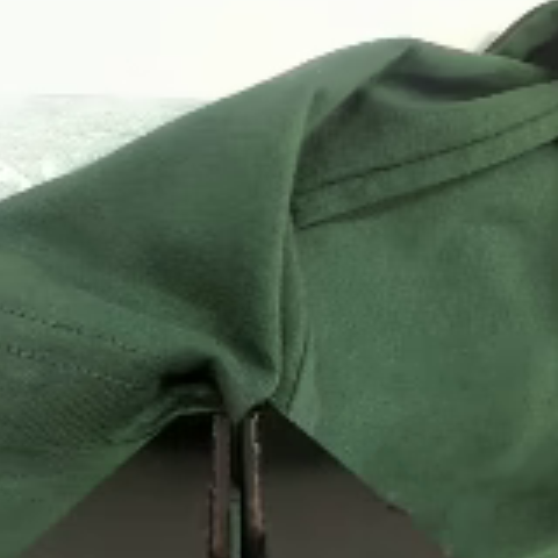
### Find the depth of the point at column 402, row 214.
About 23.1 cm

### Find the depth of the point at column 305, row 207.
About 21.2 cm

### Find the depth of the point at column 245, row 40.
About 20.8 cm

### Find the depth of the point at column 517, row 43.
About 23.9 cm

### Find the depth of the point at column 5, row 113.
About 18.2 cm

